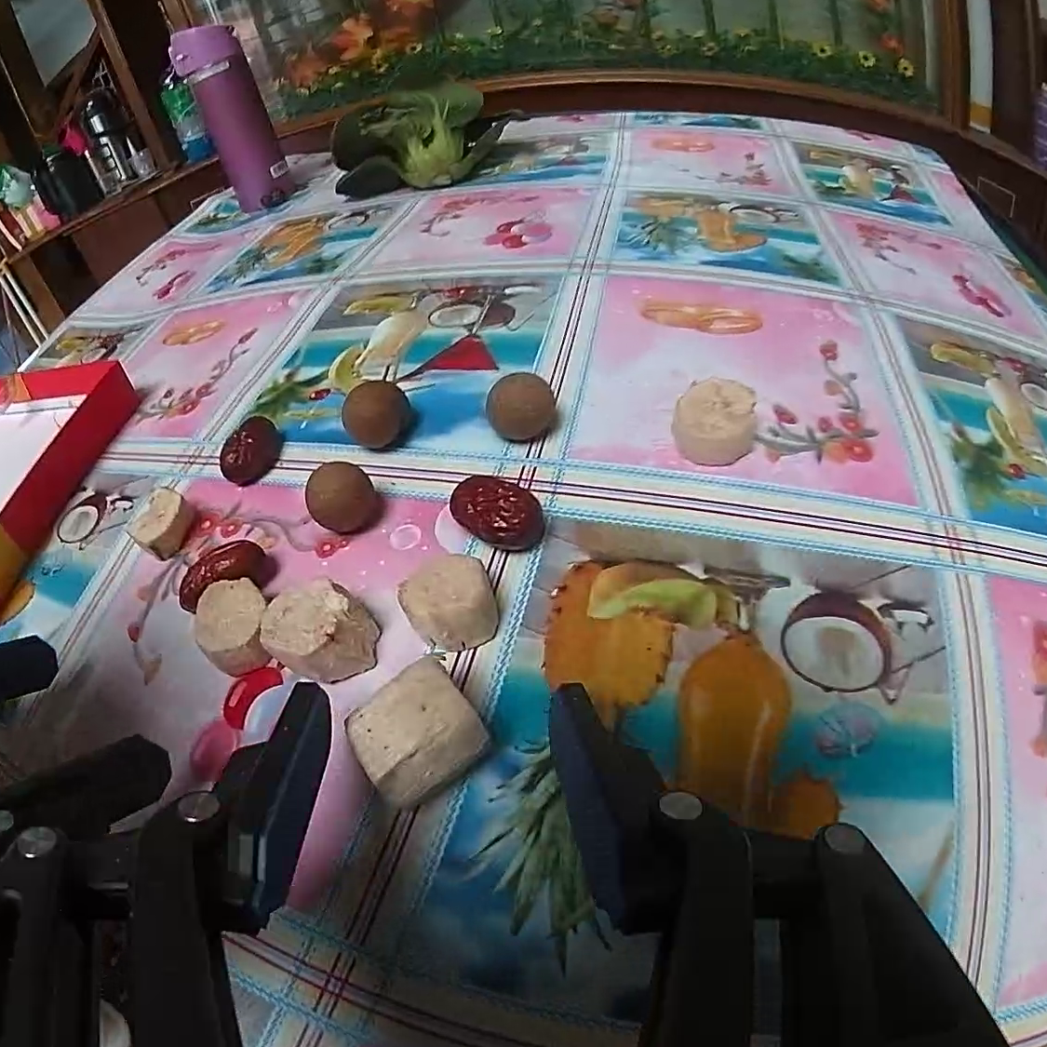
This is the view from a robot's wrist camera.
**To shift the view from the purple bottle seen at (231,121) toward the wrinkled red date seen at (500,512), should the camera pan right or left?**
right

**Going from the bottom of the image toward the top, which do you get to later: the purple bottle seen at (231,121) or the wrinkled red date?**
the purple bottle

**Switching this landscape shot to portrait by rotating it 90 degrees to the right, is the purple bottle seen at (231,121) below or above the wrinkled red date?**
above

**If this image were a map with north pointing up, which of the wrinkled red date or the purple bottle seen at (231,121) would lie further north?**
the purple bottle

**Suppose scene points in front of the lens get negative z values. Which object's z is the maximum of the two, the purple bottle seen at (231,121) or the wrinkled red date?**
the wrinkled red date

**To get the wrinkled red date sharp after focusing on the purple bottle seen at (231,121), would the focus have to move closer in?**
yes

